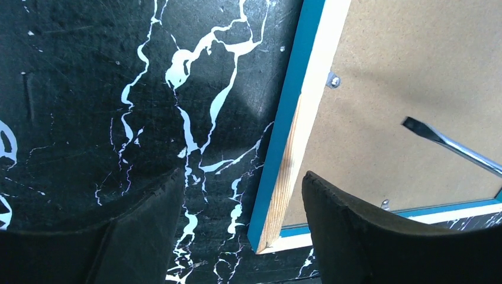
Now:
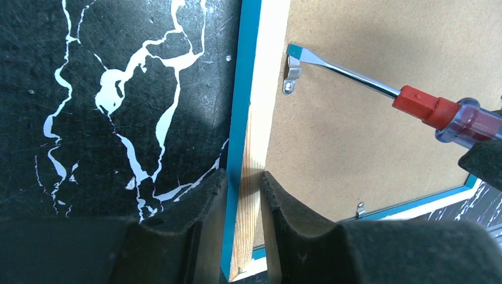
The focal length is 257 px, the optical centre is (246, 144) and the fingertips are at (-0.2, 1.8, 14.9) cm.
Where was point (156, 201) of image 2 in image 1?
[201, 171]
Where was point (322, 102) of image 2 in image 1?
[364, 98]
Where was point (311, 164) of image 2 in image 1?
[344, 156]
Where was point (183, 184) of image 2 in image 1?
[225, 160]
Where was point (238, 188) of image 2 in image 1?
[277, 170]
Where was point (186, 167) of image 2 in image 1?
[230, 144]
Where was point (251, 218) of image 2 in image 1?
[284, 198]
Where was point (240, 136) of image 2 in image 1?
[287, 121]
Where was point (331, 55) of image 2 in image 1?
[379, 55]
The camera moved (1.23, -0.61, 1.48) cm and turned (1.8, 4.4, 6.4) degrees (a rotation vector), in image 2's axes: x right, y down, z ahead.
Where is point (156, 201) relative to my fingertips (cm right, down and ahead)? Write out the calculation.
Same point in image 1: (201, 171)
Lens distortion: small
Corrected for the turn = (201, 171) rotated by (-1.8, -4.4, -6.4) degrees = (184, 186)
Disparity in x = 184 - 156 = 28 px
Pixels from centre = 184 - 246 = -62 px
Depth = (focal length × move right - pixels from centre × move ahead) / disparity = (257 × 1.23 - (-62) × 1.48) / 28 = (316.11 - (-91.76)) / 28 = 407.87 / 28 = 14.6 cm
Right of the camera = (x - centre x) × depth / focal length = (156 - 246) × 14.6 / 257 = -5.1 cm
Down from the camera = (y - centre y) × depth / focal length = (201 - 144) × 14.6 / 257 = 3.2 cm
From the fingertips = (right, down, depth) - fingertips = (-5.1, 3.2, 14.6) - (-0.2, 1.8, 14.9) = (-4.9, 1.4, -0.3) cm
If I closed now, would that point be between the fingertips? maybe
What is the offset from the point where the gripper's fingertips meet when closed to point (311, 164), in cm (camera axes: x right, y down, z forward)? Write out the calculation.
Same point in image 1: (344, 156)
Lens distortion: small
Corrected for the turn = (344, 156) rotated by (-1.8, -4.4, -6.4) degrees = (323, 154)
Disparity in x = 323 - 311 = 12 px
Pixels from centre = 323 - 246 = 77 px
Depth = (focal length × move right - pixels from centre × move ahead) / disparity = (257 × 1.23 - 77 × 1.48) / 12 = (316.11 - 113.96) / 12 = 202.15 / 12 = 16.8 cm
Right of the camera = (x - centre x) × depth / focal length = (311 - 246) × 16.8 / 257 = 4.2 cm
Down from the camera = (y - centre y) × depth / focal length = (164 - 144) × 16.8 / 257 = 1.3 cm
From the fingertips = (right, down, depth) - fingertips = (4.2, 1.3, 16.8) - (-0.2, 1.8, 14.9) = (4.4, -0.5, 1.9) cm
If I closed now, would that point be between the fingertips? no
